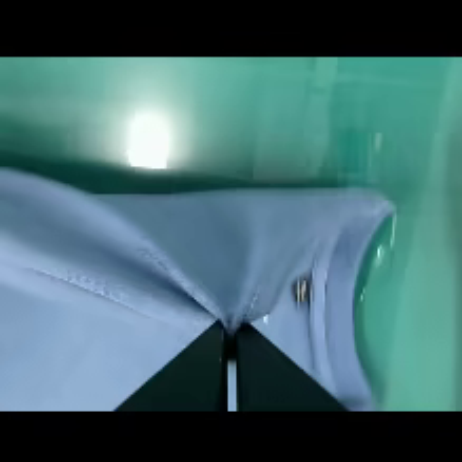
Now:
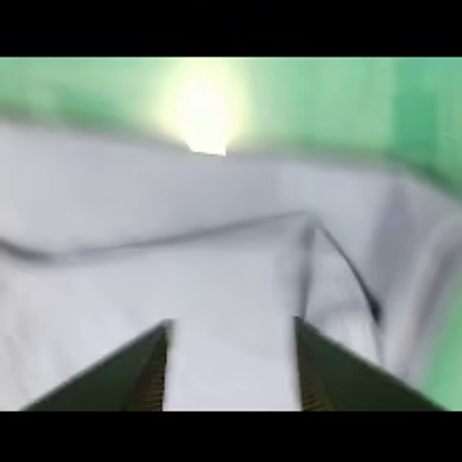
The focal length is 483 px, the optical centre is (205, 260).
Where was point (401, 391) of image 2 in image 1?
on the gripper
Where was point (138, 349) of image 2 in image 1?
on the gripper
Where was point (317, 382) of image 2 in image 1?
on the gripper
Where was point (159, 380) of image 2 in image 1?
on the gripper
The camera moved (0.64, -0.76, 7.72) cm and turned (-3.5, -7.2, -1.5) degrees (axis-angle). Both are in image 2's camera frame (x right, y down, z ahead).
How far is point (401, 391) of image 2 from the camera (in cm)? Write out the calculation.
Match in image 1: it moves with the camera, so can't triangulate
Depth by eye ~ 11.2 cm
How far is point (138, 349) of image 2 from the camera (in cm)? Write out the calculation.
Match in image 1: it moves with the camera, so can't triangulate
Depth by eye ~ 14.0 cm
